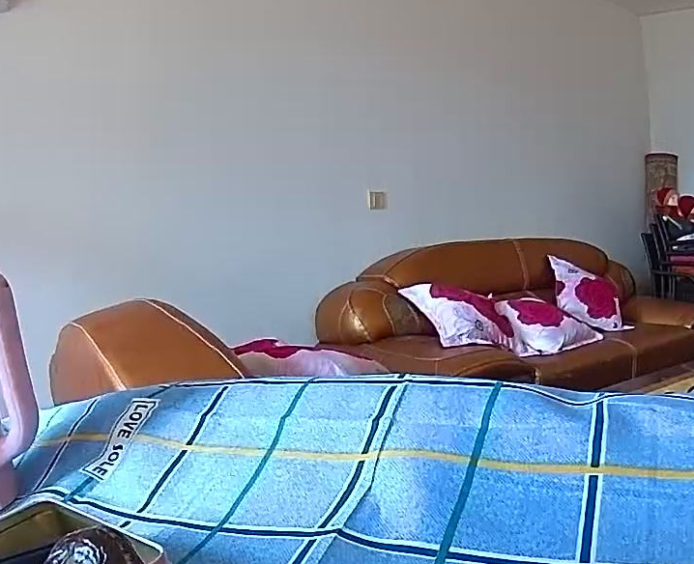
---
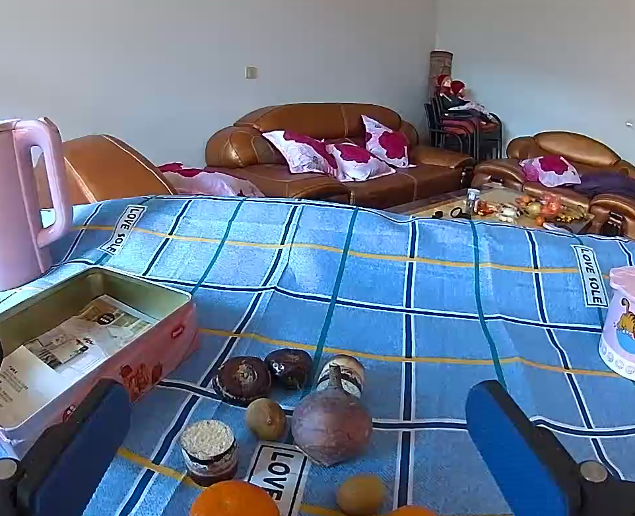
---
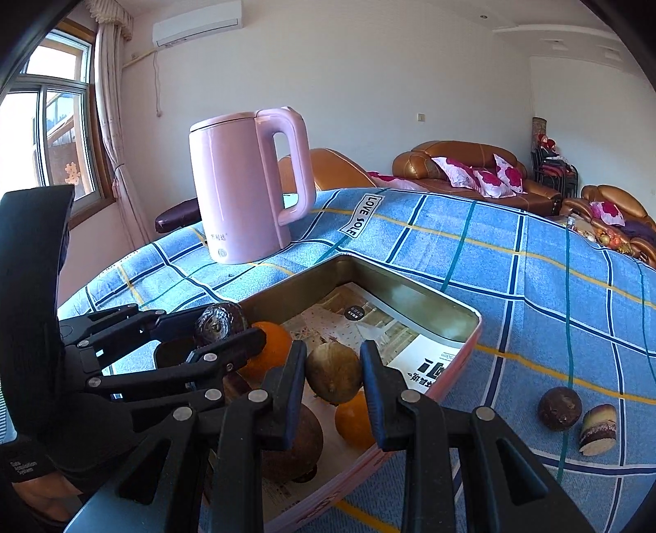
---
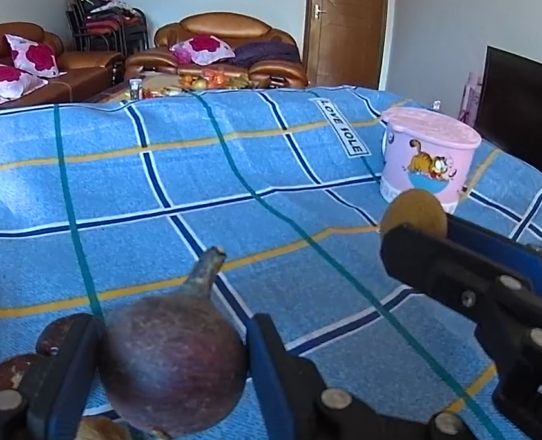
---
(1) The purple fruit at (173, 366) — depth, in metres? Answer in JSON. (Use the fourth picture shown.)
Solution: {"estimate_m": 0.10}
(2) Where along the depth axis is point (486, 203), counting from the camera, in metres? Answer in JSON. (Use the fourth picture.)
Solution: {"estimate_m": 0.38}
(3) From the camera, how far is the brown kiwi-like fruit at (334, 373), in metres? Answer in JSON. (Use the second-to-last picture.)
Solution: {"estimate_m": 0.10}
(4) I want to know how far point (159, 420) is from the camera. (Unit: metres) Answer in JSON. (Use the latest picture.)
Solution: {"estimate_m": 0.09}
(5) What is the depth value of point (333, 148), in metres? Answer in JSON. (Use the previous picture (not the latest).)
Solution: {"estimate_m": 2.06}
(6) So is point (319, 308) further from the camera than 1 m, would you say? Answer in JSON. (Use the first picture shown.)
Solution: {"estimate": true}
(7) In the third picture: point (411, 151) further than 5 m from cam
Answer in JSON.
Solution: {"estimate": false}
